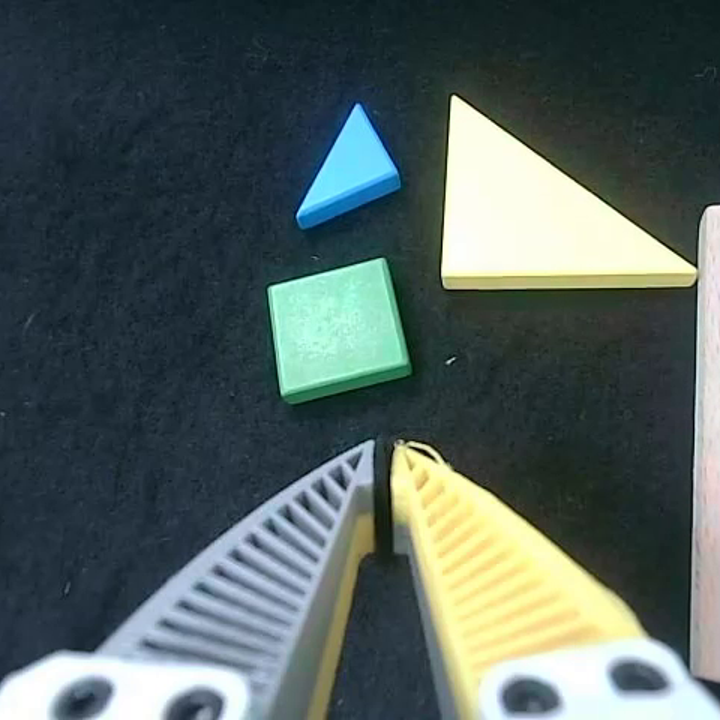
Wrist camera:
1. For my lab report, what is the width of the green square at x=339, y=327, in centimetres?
3.5 centimetres
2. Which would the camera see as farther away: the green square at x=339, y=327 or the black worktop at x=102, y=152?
the black worktop
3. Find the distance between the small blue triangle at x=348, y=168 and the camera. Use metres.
0.209 metres
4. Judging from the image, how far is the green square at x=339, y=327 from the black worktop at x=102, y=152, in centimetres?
11.6 centimetres
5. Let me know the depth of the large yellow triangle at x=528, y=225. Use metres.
0.194 metres
